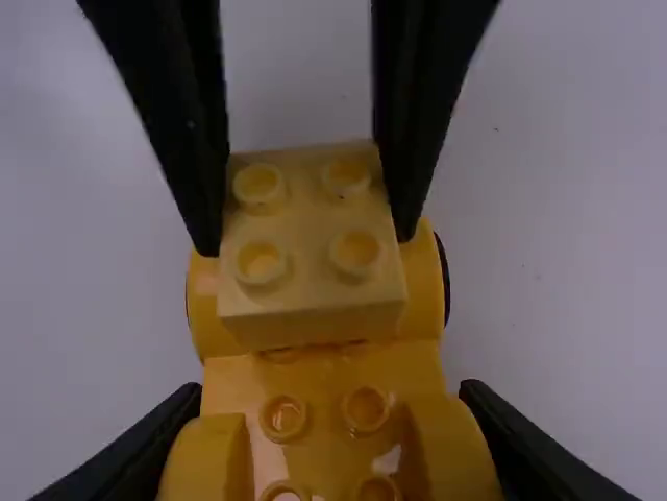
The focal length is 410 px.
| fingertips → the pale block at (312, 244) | 4.2 centimeters. |
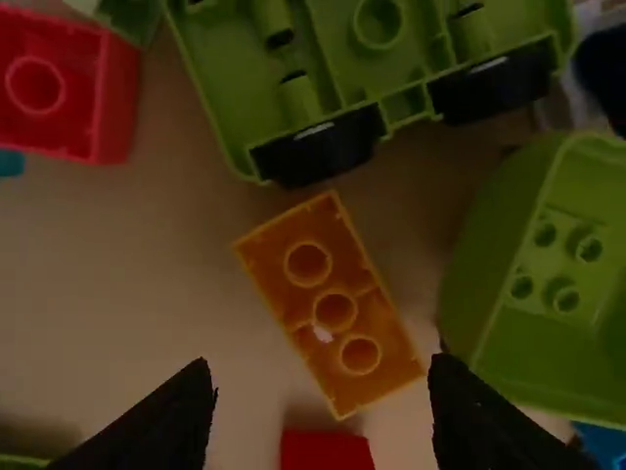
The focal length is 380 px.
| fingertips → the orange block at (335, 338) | 2.1 centimeters. |
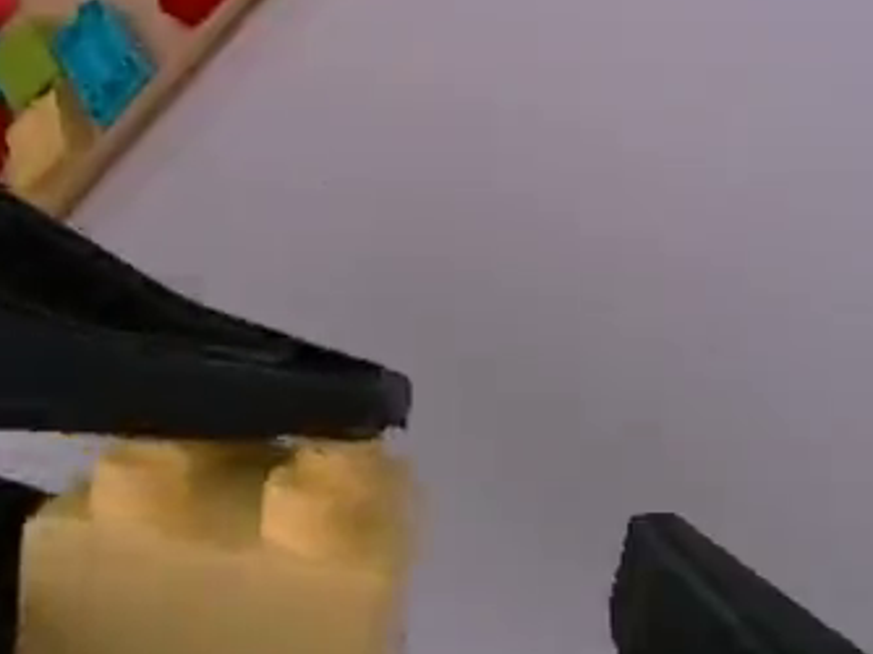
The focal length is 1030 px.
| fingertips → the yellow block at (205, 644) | 1.1 centimeters. |
